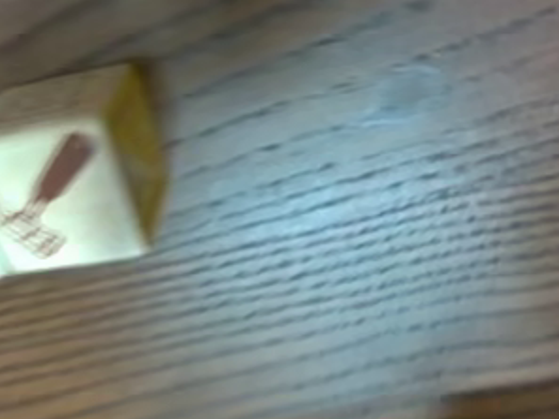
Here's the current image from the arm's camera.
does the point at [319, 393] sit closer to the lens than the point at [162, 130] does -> no
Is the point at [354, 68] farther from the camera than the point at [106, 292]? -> no
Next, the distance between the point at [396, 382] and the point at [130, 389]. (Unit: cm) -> 7.6 cm
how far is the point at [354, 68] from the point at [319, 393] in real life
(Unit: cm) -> 9.3 cm
